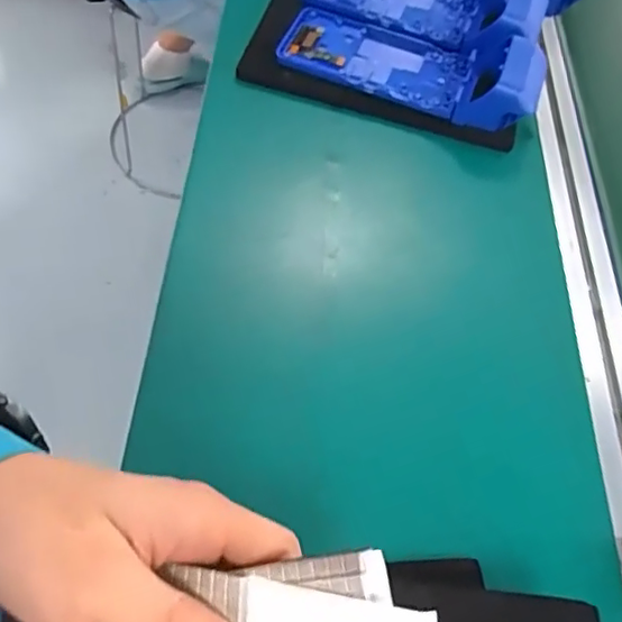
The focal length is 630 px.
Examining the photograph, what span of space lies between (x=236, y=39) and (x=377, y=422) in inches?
14.17

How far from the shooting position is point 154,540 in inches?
9.15

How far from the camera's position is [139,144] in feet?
5.189

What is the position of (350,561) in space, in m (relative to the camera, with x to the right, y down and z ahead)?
(0.014, 0.087, 0.221)

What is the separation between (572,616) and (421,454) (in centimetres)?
18.9

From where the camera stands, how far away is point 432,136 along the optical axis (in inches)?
21.35

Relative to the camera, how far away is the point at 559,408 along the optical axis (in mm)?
446

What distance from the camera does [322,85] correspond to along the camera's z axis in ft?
1.821

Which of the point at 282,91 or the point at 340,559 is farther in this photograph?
the point at 282,91

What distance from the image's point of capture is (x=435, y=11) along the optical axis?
2.002 ft

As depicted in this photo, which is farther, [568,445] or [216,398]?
[216,398]

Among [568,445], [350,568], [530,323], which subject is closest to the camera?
[350,568]

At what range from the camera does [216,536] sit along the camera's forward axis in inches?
9.47

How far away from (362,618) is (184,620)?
60 mm

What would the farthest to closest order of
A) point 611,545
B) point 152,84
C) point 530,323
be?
point 152,84, point 530,323, point 611,545

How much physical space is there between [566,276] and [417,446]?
17.4 centimetres

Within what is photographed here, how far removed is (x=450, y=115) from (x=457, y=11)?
146 mm

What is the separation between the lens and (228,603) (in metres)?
0.233

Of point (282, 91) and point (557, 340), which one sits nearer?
point (557, 340)

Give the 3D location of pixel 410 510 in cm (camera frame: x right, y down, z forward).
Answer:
(7.3, 14.5, 46.4)

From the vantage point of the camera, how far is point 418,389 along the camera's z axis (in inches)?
19.98

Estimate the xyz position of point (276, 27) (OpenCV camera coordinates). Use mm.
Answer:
(-31, -258, 570)

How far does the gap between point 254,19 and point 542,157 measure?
0.297 meters
